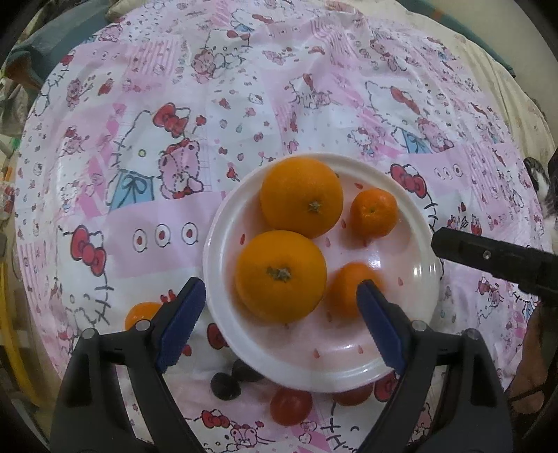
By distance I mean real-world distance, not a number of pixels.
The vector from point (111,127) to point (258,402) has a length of 32.4 cm.
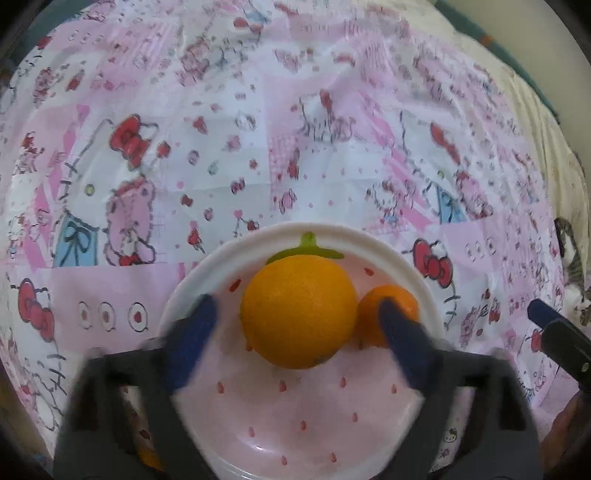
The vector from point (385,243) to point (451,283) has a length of 8.2 cm.
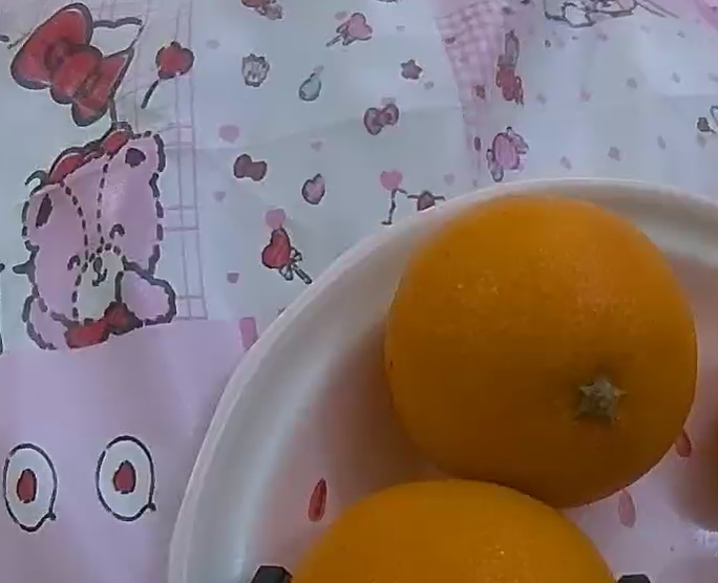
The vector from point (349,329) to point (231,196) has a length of 4.9 cm.
